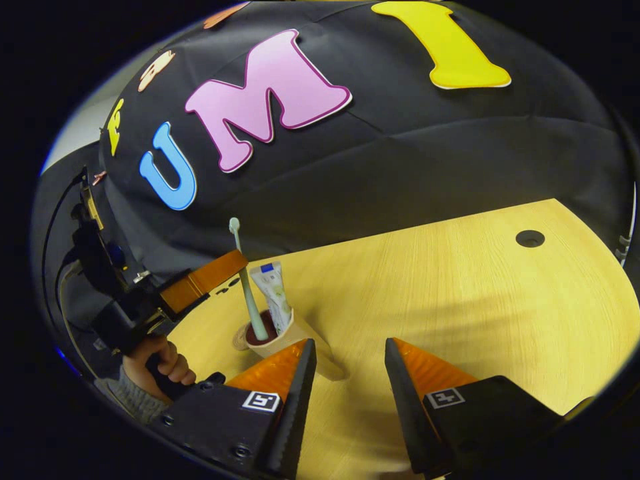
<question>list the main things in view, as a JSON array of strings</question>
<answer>["toothbrush", "toothpaste tube", "cup", "table", "colorful cutout letters", "black cloth backdrop", "gripper jaws", "second handheld gripper", "hand"]</answer>
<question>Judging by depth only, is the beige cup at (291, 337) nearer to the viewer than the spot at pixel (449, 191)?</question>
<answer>yep</answer>
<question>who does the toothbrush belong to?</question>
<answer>Can't tell from the photo who owns it.</answer>
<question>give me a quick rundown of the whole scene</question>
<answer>A fisheye view looks past two black and orange gripper jaws at a light wood table, where a cup holds a toothbrush and a tube. On the left, a hand holds another gripper device with an orange finger near the toothbrush. Behind the table is a black cloth with colorful cutout letters on it.</answer>
